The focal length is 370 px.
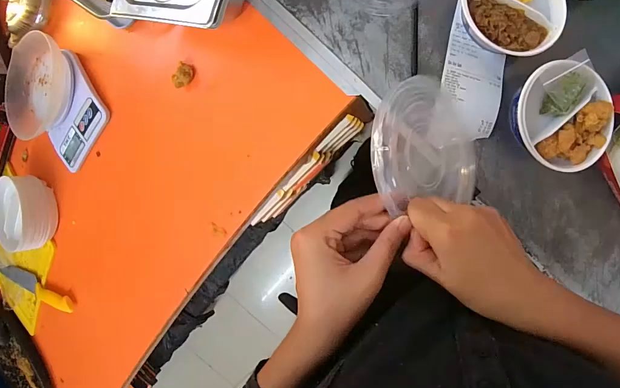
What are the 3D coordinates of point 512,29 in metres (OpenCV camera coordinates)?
(0.224, -0.190, 0.351)

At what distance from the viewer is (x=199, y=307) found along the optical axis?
1.318m

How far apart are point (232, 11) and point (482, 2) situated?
32.4 centimetres

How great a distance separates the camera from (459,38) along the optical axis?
410 mm

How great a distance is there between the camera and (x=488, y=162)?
434 millimetres

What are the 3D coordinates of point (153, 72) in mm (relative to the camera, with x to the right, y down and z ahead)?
(-243, -170, 504)

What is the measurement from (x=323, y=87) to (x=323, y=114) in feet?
0.111

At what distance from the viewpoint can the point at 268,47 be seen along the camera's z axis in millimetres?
464

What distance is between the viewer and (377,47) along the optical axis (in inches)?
17.11

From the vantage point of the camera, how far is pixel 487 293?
0.735 feet

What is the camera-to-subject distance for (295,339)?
10.66 inches

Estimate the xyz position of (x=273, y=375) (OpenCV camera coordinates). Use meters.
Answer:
(-0.037, 0.146, 0.280)

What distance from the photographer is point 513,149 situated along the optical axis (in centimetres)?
42.4

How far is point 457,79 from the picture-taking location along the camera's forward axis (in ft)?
1.332
